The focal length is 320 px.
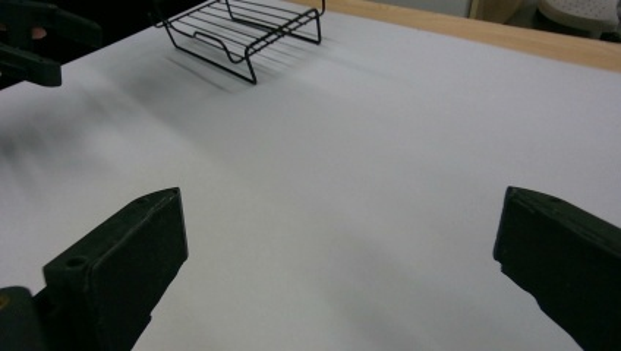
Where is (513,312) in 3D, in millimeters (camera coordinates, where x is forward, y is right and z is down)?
(162, 104, 70)

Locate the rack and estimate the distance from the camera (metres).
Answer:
(242, 28), 0.476 metres

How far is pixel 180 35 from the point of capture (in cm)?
49.6

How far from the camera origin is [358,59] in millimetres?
359

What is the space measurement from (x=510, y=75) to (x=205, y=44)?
386mm

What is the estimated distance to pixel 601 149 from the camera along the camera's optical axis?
0.222 m

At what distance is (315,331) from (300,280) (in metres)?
0.031

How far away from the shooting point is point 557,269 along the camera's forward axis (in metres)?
0.072

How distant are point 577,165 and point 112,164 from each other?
37.9 cm

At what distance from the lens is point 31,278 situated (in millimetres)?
223

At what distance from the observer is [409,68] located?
33.1 cm

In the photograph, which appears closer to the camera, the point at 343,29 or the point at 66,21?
the point at 66,21

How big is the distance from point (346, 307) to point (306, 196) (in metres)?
0.085

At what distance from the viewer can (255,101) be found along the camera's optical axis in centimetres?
33.3

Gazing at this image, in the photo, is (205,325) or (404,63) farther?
(404,63)

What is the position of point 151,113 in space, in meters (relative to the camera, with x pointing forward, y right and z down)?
(0.349, -0.174, -0.068)

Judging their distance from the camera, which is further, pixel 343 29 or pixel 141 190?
pixel 343 29

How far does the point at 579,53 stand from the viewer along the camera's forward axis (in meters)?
0.324
